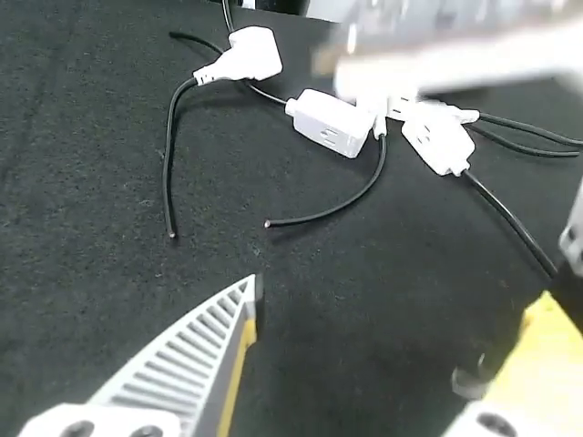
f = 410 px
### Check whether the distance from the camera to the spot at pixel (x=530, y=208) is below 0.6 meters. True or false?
true

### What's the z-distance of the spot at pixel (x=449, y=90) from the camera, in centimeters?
36.3 centimeters

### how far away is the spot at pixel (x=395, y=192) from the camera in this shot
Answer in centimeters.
26.9 centimeters

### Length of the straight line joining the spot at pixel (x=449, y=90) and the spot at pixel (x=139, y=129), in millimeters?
264 millimeters

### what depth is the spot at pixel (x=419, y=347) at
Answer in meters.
0.207 meters

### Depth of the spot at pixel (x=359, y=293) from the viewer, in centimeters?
21.8 centimeters

